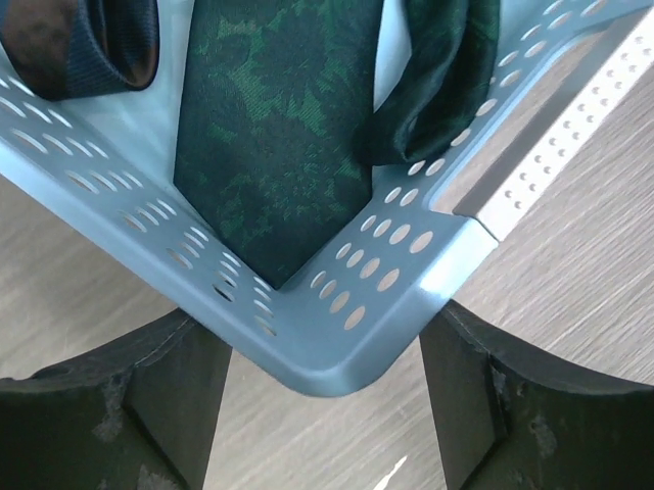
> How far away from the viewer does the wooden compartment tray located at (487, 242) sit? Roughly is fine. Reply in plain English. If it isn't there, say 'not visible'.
not visible
